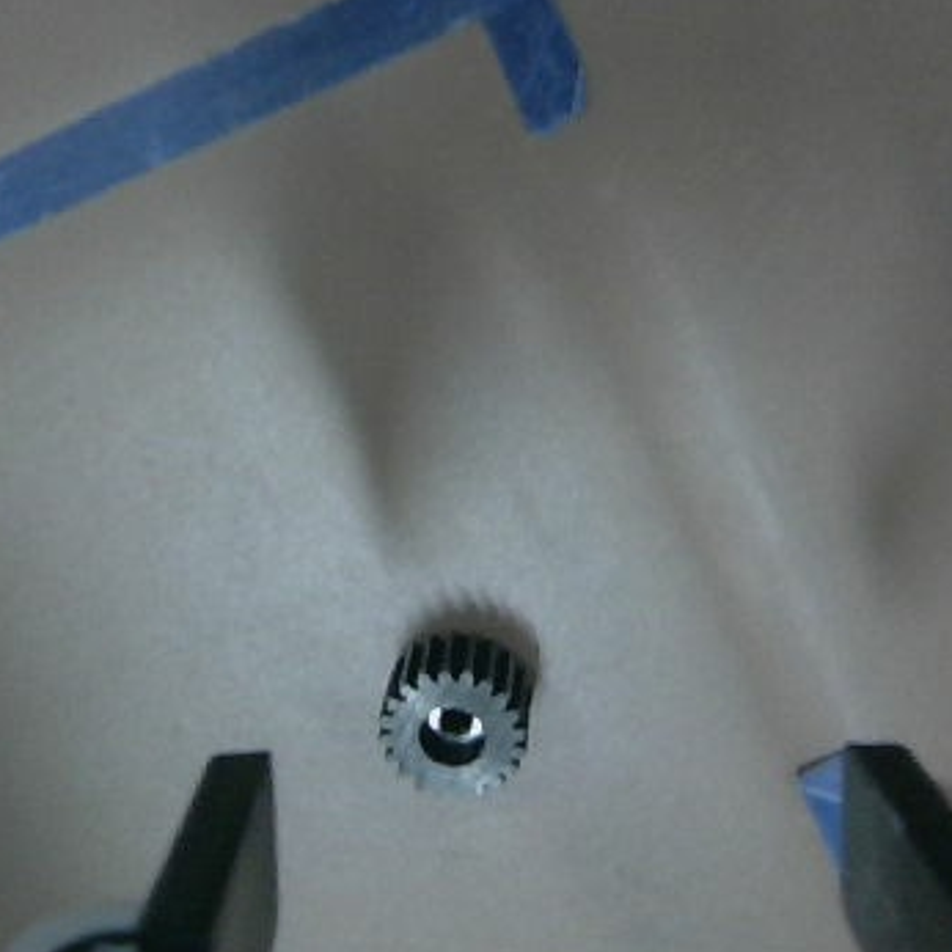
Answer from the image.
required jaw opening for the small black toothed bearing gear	2.0 cm
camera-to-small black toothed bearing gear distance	18.1 cm
